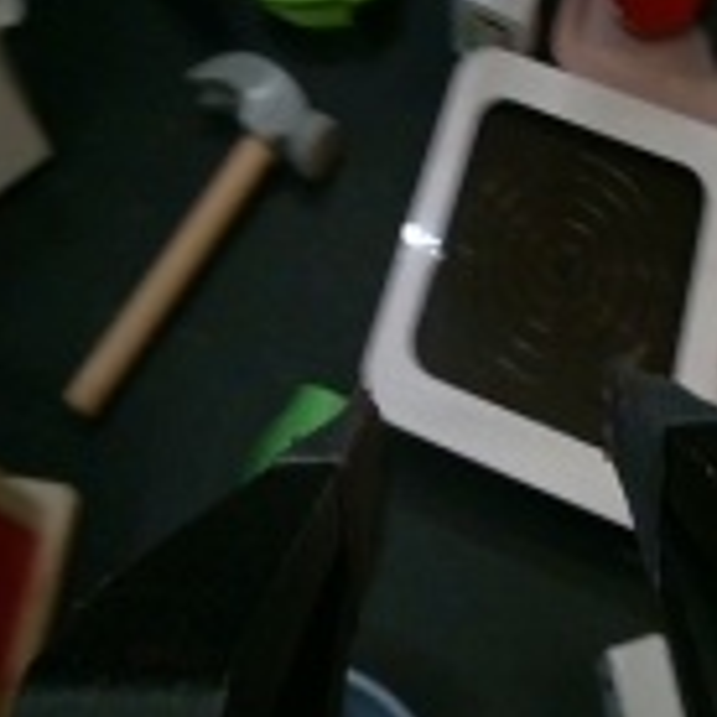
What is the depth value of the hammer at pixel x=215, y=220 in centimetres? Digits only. 39.7
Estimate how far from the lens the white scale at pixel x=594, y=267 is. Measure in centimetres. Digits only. 34.5
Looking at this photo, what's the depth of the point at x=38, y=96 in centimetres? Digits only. 43.7
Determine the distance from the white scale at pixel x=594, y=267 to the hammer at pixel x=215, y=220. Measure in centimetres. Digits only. 18.0
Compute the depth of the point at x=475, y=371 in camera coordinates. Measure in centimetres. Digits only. 33.9
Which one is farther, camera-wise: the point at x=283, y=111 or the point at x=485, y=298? point at x=283, y=111
